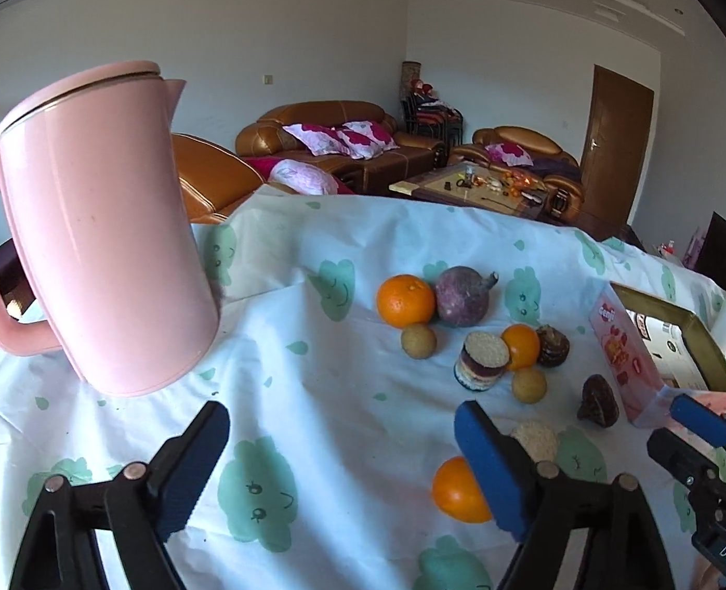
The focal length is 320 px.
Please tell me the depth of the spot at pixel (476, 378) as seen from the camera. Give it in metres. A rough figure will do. Maybe 0.20 m.
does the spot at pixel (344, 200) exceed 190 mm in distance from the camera Yes.
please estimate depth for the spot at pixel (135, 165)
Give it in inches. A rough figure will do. About 6 in.
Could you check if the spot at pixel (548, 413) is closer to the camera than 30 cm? Yes.
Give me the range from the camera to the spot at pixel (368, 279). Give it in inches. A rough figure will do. Estimated at 11 in.
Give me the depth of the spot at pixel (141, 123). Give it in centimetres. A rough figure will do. The camera is 13 cm from the spot at pixel (141, 123).
